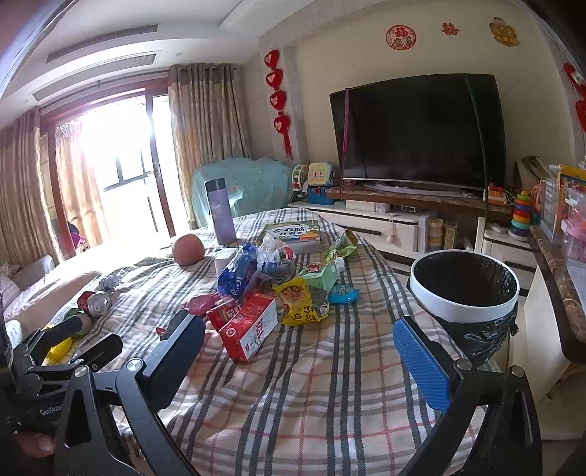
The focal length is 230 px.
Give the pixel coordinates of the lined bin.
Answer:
(463, 289)

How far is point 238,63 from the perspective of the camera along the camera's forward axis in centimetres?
209.1

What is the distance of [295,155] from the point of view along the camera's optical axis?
2055 mm

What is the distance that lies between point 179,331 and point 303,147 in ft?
7.22

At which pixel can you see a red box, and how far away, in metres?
(249, 330), 0.234 metres

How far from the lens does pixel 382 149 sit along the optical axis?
4.440 feet

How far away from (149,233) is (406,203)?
3.77 meters

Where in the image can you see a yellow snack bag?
(299, 302)

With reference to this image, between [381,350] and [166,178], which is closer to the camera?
[381,350]

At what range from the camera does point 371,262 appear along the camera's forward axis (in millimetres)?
415

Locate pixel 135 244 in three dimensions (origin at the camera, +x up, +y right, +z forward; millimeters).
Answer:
(106, -2746, 3112)

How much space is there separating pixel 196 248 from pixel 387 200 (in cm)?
113.1

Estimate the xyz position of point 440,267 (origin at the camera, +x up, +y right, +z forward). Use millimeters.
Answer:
(-33, 280, 375)

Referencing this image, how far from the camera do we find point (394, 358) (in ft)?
0.69

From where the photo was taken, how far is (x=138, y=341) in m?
0.27

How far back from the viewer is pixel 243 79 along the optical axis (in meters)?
2.23

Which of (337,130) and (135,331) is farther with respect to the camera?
(337,130)

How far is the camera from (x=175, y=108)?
1.88m

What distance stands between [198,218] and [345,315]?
2.33m

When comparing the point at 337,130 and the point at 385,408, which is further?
the point at 337,130
